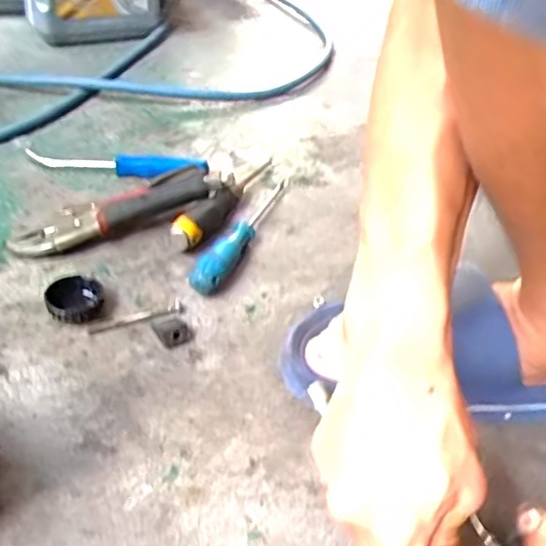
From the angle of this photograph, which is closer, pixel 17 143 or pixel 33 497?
pixel 33 497

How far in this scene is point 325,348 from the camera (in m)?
0.417

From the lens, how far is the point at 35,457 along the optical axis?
36.6 centimetres

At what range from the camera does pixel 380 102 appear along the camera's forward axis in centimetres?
30.1

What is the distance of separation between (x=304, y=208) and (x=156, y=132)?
240 millimetres

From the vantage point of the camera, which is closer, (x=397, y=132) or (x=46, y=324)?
(x=397, y=132)

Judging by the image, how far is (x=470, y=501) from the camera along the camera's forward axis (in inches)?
10.73

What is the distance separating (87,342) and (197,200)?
19.0 cm

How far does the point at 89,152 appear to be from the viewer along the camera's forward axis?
0.648 m

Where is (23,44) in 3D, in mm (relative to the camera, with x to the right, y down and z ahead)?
(-374, -343, 845)

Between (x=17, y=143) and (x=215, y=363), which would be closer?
(x=215, y=363)

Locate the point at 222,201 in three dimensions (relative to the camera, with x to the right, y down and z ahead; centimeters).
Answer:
(-5.2, -7.4, 58.1)

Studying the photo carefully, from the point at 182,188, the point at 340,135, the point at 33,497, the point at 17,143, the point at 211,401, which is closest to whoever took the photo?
the point at 33,497

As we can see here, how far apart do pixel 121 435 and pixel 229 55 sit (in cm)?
74.9

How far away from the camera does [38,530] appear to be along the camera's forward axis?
0.332 m

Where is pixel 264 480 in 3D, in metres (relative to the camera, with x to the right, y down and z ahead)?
(-0.006, 0.136, 0.371)

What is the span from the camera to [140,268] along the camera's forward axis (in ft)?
1.704

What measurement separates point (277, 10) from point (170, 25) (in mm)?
273

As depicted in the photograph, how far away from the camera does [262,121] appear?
76.8cm

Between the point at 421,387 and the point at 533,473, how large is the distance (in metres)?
0.188

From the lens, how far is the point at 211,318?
0.475 meters

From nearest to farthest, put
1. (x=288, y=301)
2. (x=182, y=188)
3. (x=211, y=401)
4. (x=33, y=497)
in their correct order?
(x=33, y=497)
(x=211, y=401)
(x=288, y=301)
(x=182, y=188)

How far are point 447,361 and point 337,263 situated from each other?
0.920 feet
